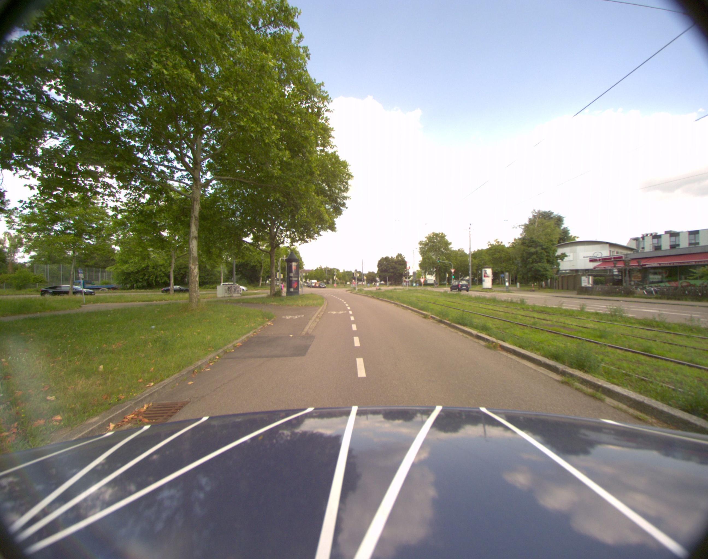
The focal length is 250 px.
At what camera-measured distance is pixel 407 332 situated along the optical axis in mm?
7931

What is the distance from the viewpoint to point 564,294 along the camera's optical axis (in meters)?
28.4

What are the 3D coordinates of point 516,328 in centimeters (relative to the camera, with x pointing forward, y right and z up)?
(835, 540, -155)

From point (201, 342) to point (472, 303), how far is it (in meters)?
16.4

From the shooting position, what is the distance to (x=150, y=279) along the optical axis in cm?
4986

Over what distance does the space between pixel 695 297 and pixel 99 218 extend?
5578 centimetres

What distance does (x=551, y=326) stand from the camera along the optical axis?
8.70m

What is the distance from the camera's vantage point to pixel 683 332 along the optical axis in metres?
7.22

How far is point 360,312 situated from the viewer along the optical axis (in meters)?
13.1

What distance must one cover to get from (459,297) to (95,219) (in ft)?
132

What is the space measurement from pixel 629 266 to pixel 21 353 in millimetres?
38572

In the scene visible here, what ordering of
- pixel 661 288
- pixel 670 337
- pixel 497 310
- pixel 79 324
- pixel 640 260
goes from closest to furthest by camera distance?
pixel 670 337, pixel 79 324, pixel 497 310, pixel 661 288, pixel 640 260

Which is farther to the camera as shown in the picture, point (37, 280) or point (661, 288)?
point (37, 280)

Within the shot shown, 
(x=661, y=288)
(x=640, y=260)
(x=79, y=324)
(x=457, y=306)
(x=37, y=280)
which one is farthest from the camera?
(x=37, y=280)

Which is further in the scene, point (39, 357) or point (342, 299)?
point (342, 299)

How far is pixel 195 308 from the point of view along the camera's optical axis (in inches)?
425

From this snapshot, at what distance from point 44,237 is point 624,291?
60.0 meters

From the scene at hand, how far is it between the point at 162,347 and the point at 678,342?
41.8ft

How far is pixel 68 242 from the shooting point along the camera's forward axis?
26069 mm

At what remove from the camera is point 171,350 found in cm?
476

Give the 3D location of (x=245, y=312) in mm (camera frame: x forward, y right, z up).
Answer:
(11899, -5255, -1446)

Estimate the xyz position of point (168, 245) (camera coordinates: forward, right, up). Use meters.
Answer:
(15.40, -11.56, 2.28)

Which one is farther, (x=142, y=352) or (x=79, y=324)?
(x=79, y=324)
